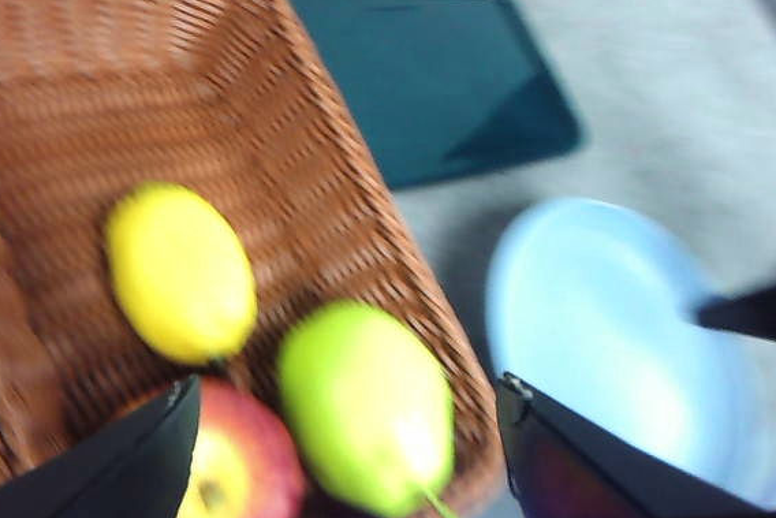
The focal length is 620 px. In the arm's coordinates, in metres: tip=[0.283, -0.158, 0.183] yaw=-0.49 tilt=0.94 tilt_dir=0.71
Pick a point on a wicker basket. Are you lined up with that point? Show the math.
Wicker basket: pixel (81, 104)
Spot straight below the gripper: (178, 501)
Gap right in the image ≈ -0.074 m
Gap up in the image ≈ 0.181 m
Image right, in the arm's axes = (cos(yaw), sin(yaw)) = (cos(-0.49), sin(-0.49)) = (0.882, -0.471)
Image up, in the arm's axes = (-sin(yaw), cos(yaw)) = (0.471, 0.882)
Move = gap right * image right + gap up * image up = -0.074 * (0.882, -0.471) + 0.181 * (0.471, 0.882) = (0.020, 0.194) m
Target = tip + move = (0.283, -0.158) + (0.020, 0.194) = (0.303, 0.036) m
Length of the move = sqrt(0.020^2 + 0.194^2) = 0.195 m
Lined up (within 0.02 m)? 0.195 >= 0.02, so no
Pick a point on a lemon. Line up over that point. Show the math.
Lemon: pixel (182, 272)
Spot straight below the gripper: (178, 501)
Gap right in the image ≈ -0.022 m
Gap up in the image ≈ 0.077 m
Image right, in the arm's axes = (cos(yaw), sin(yaw)) = (cos(-0.49), sin(-0.49)) = (0.882, -0.471)
Image up, in the arm's axes = (-sin(yaw), cos(yaw)) = (0.471, 0.882)
Move = gap right * image right + gap up * image up = -0.022 * (0.882, -0.471) + 0.077 * (0.471, 0.882) = (0.017, 0.078) m
Target = tip + move = (0.283, -0.158) + (0.017, 0.078) = (0.300, -0.080) m
Length of the move = sqrt(0.017^2 + 0.078^2) = 0.080 m
Lined up to begin with (within 0.02 m)? 0.080 >= 0.02, so no
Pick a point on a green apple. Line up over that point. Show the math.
Green apple: pixel (368, 406)
Spot straight below the gripper: (178, 501)
Gap right in the image ≈ 0.052 m
Gap up in the image ≈ 0.028 m
Image right, in the arm's axes = (cos(yaw), sin(yaw)) = (cos(-0.49), sin(-0.49)) = (0.882, -0.471)
Image up, in the arm's axes = (-sin(yaw), cos(yaw)) = (0.471, 0.882)
Move = gap right * image right + gap up * image up = 0.052 * (0.882, -0.471) + 0.028 * (0.471, 0.882) = (0.059, 0.000) m
Target = tip + move = (0.283, -0.158) + (0.059, 0.000) = (0.342, -0.158) m
Length of the move = sqrt(0.059^2 + 0.000^2) = 0.059 m
Lined up to begin with (within 0.02 m)? 0.059 >= 0.02, so no
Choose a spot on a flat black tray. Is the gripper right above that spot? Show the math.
Flat black tray: pixel (421, 70)
Spot straight below the gripper: (178, 501)
Gap right in the image ≈ 0.130 m
Gap up in the image ≈ 0.295 m
Image right, in the arm's axes = (cos(yaw), sin(yaw)) = (cos(-0.49), sin(-0.49)) = (0.882, -0.471)
Image up, in the arm's axes = (-sin(yaw), cos(yaw)) = (0.471, 0.882)
Move = gap right * image right + gap up * image up = 0.130 * (0.882, -0.471) + 0.295 * (0.471, 0.882) = (0.254, 0.199) m
Target = tip + move = (0.283, -0.158) + (0.254, 0.199) = (0.537, 0.041) m
Length of the move = sqrt(0.254^2 + 0.199^2) = 0.323 m
Lined up (within 0.02 m)? 0.323 >= 0.02, so no
